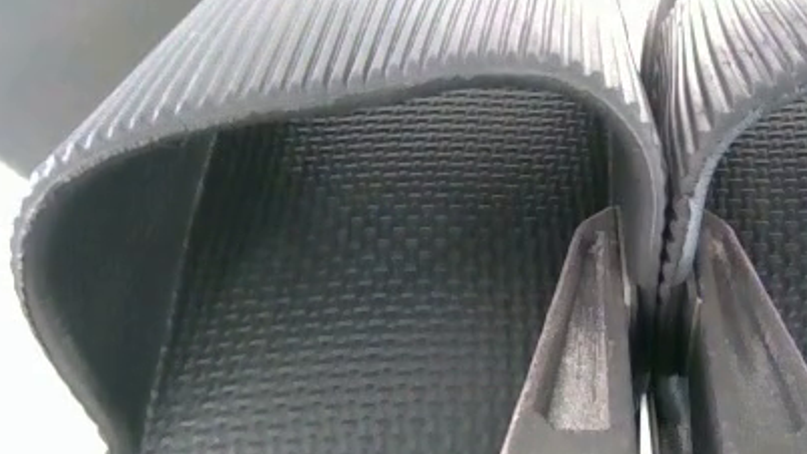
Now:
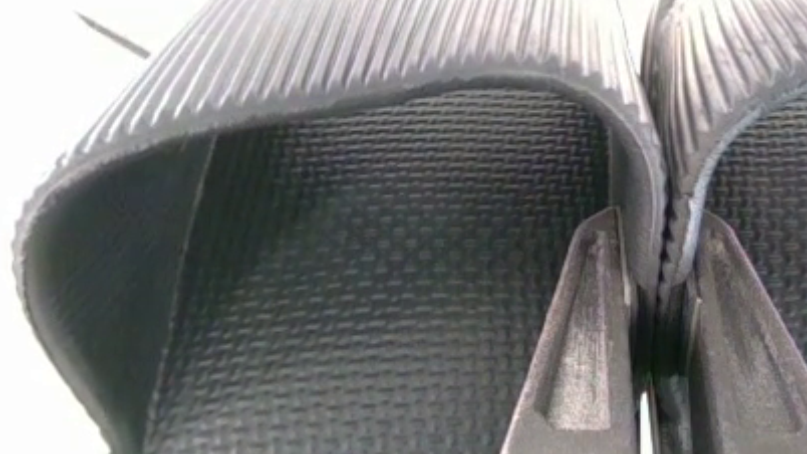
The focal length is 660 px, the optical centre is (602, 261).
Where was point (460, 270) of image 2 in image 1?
moved
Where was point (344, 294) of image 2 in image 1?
moved
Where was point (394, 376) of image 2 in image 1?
moved
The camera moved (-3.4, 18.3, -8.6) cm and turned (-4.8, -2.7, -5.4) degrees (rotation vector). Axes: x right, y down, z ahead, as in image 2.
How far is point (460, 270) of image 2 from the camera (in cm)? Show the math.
In image 1: it moved, so can't triangulate
Depth ≈ 13.1 cm
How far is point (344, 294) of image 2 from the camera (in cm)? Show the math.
In image 1: it moved, so can't triangulate
Depth ≈ 12.9 cm
